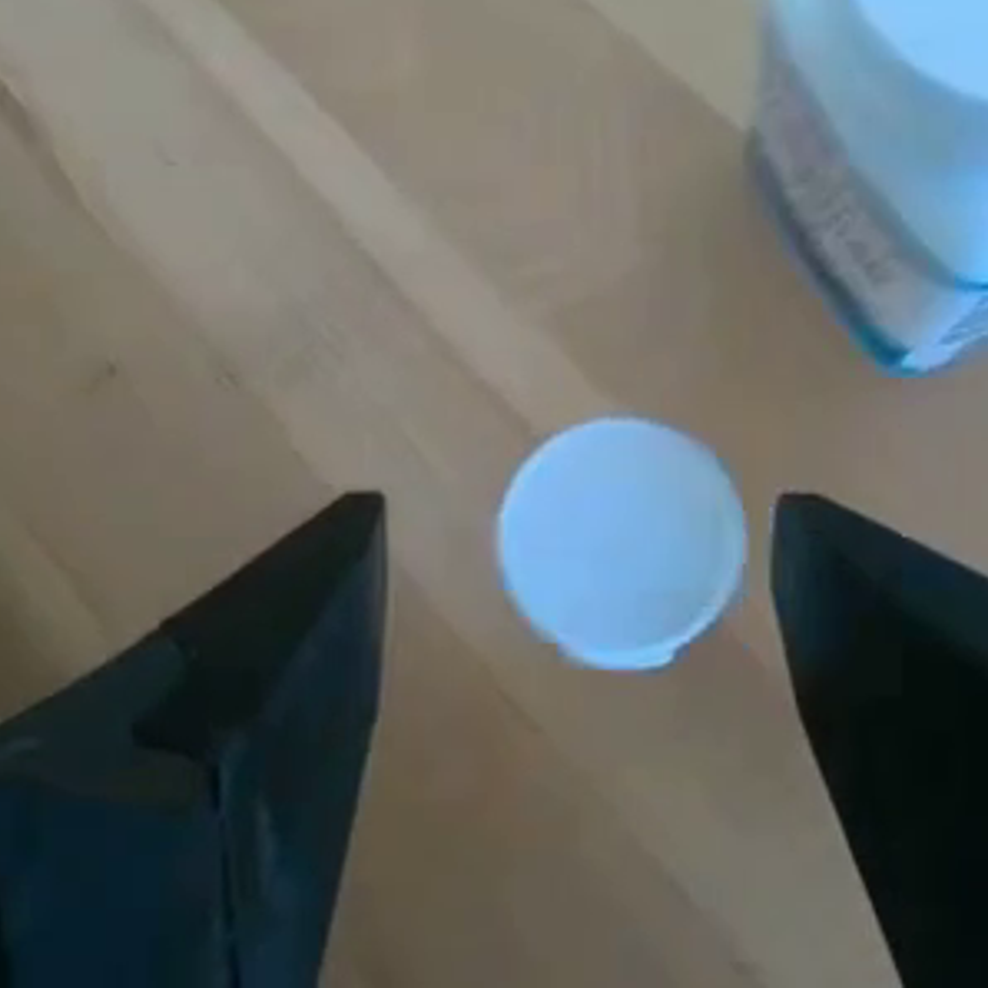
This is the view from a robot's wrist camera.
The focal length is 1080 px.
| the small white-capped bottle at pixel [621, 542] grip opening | 3 cm |
